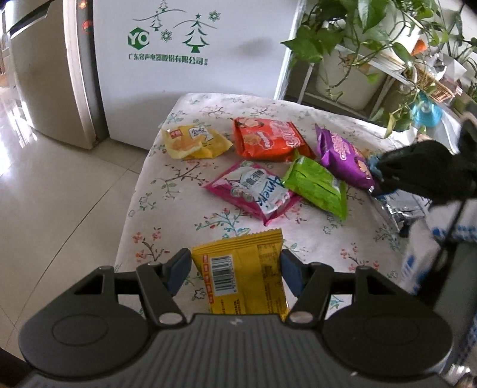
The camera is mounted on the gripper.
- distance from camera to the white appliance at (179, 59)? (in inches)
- 16 inches or so.
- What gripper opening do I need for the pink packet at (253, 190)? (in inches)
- It's about 3 inches across.
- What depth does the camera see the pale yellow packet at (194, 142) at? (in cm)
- About 26 centimetres.
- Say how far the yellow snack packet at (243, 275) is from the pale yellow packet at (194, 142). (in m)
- My estimate is 0.18 metres.
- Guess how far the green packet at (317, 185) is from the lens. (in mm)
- Maybe 234 millimetres.
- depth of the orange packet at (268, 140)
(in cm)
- The orange packet at (268, 140) sits about 26 centimetres away.
